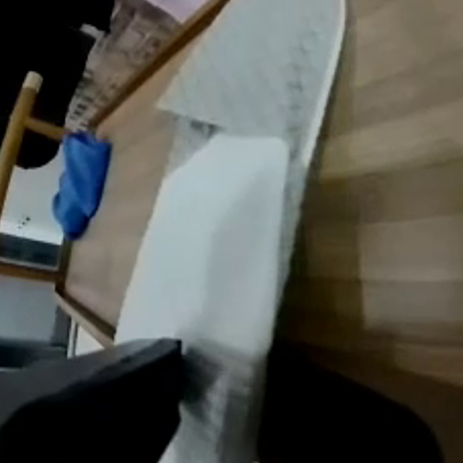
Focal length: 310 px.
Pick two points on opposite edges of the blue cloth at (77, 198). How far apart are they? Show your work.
Physical size ~ 14.2 cm
Edges: (71, 238), (89, 135)
Size in the image = sqrt((89 - 71)**2 + (238 - 135)**2) = 105 px
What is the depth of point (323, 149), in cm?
12.8
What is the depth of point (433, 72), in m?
0.10
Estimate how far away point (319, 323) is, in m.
0.11
